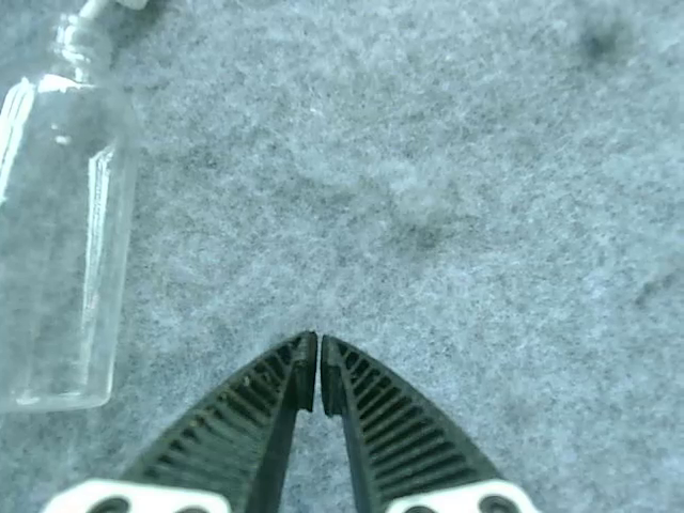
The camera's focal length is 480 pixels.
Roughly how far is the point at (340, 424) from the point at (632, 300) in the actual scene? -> approx. 9.3 centimeters
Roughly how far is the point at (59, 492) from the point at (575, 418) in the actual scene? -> approx. 14.9 centimeters
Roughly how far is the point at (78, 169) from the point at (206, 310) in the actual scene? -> approx. 6.5 centimeters
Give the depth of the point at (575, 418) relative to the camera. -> approx. 13.5 centimeters
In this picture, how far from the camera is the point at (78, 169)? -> approx. 15.9 centimeters
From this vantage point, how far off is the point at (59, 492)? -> approx. 13.8 centimeters
